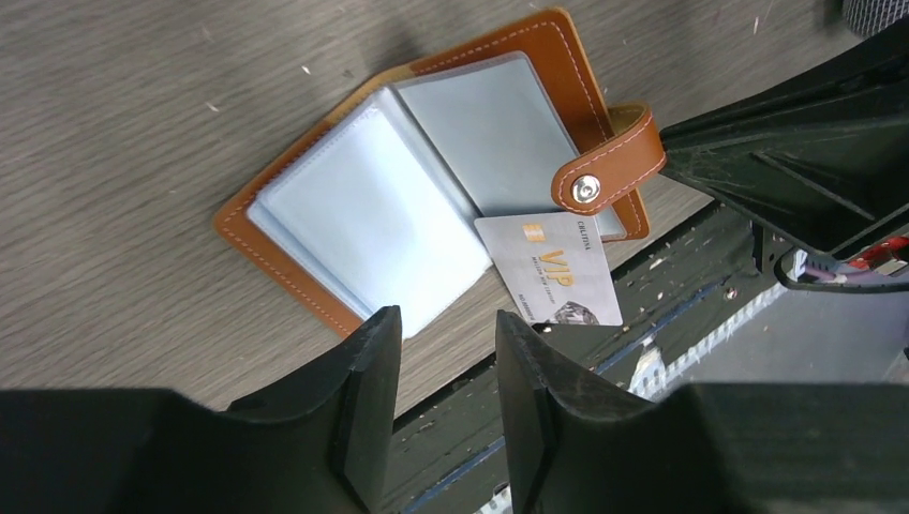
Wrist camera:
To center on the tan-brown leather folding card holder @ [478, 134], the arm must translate right.
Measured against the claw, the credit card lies right.
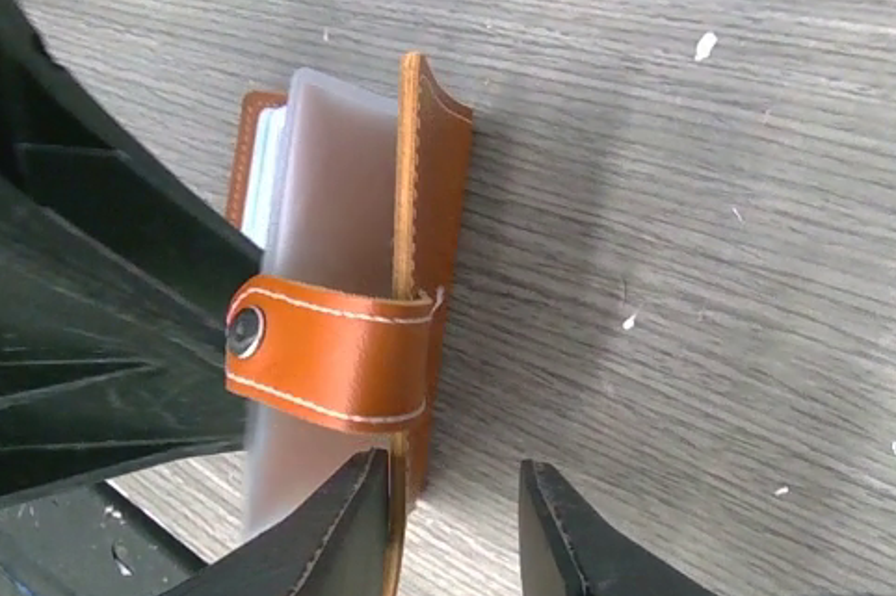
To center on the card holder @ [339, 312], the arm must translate left.
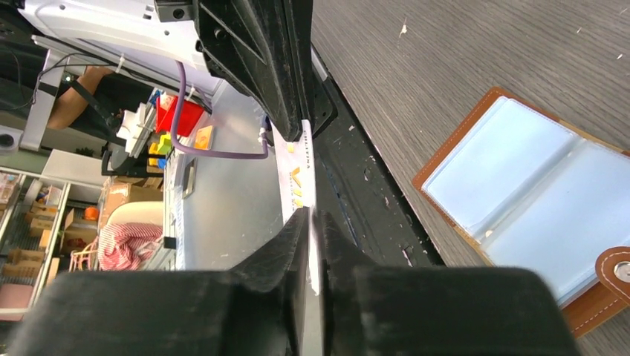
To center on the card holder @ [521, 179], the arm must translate right.
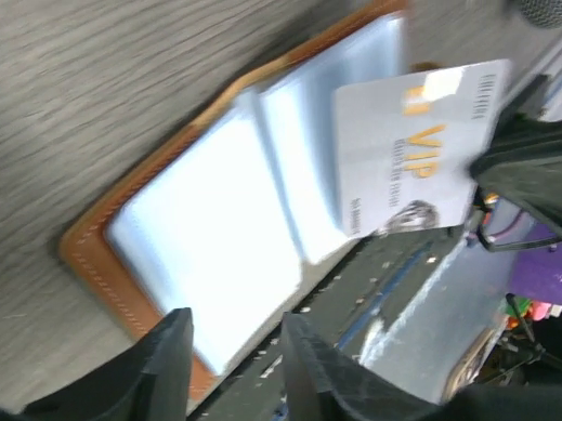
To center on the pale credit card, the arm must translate right.
